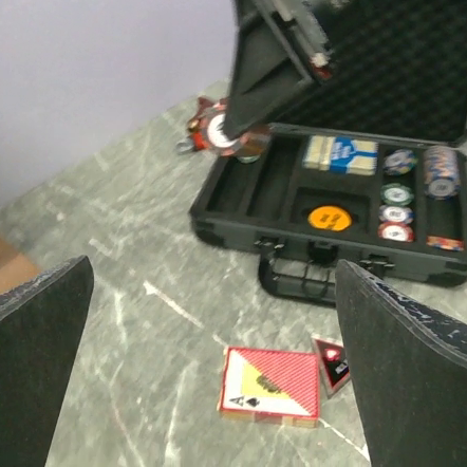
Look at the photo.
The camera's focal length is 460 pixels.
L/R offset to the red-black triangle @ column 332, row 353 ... 4.3 inches right
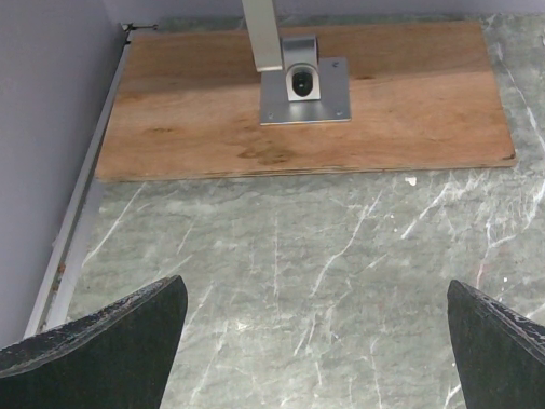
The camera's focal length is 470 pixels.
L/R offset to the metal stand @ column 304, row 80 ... 1.1 inches left
